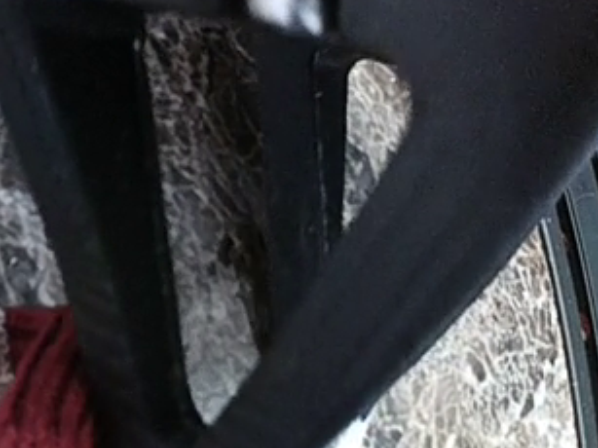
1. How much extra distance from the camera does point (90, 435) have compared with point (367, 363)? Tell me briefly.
by 1.1 inches
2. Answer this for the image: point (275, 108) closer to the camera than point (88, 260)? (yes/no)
No.
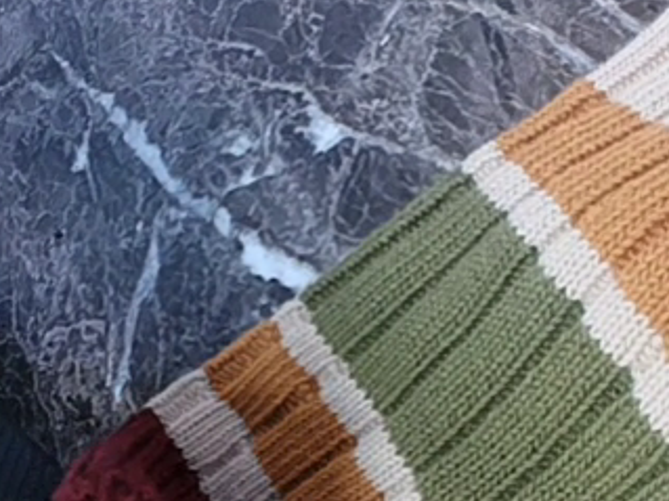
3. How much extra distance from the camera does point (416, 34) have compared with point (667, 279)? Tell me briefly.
by 1.8 inches
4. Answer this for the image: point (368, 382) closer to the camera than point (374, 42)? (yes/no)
Yes.
